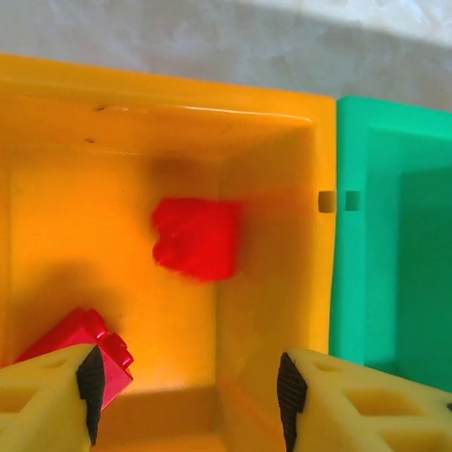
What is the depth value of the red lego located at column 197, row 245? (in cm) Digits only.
16.2
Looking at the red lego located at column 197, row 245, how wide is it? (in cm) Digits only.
3.6
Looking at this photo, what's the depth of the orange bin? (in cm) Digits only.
16.3
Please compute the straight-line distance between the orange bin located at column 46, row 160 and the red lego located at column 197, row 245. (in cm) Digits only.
7.6
